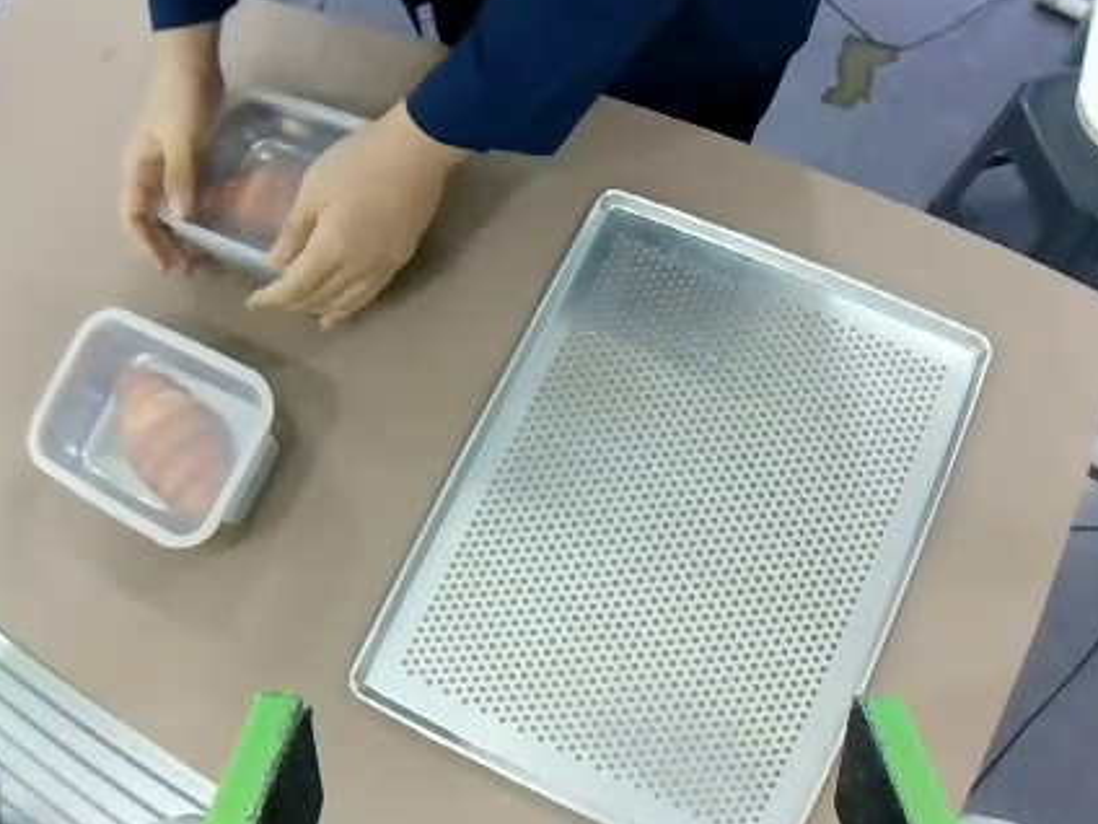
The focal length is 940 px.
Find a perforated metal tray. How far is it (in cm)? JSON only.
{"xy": [638, 615], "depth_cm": 60.4}
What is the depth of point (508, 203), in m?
0.696
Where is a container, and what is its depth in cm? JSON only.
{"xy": [270, 136], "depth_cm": 72.3}
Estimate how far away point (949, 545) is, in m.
0.592
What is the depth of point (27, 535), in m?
0.672
